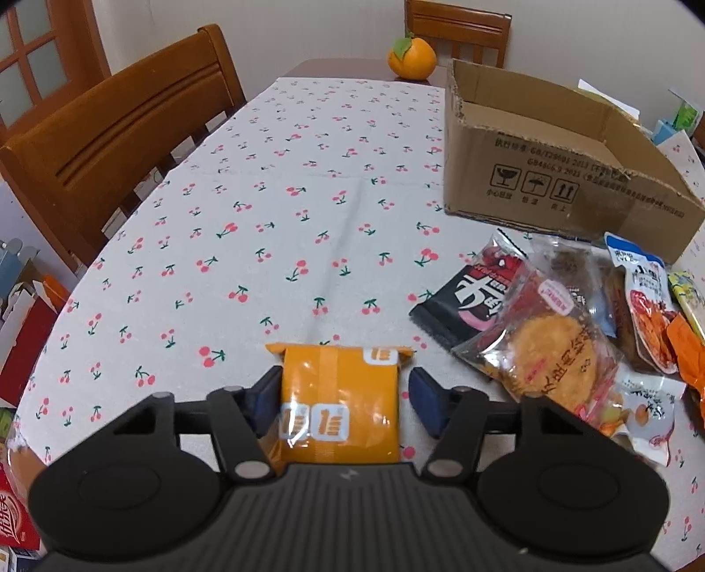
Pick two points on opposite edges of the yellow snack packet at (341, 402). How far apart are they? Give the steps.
Actual size ≈ 4.8 cm
Opposite edges: (281, 405), (398, 401)
Apparent size = sqrt((398 - 281)^2 + (405 - 401)^2) = 117 px
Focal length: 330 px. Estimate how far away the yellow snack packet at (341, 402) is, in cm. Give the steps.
Distance = focal length * actual size / apparent size = 330 * 4.8 / 117 = 13.5 cm
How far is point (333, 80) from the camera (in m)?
0.438
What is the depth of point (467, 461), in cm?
6.2
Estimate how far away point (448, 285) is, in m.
0.177
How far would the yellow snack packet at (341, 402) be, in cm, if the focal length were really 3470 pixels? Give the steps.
Distance = focal length * actual size / apparent size = 3470 * 4.8 / 117 = 142.4 cm
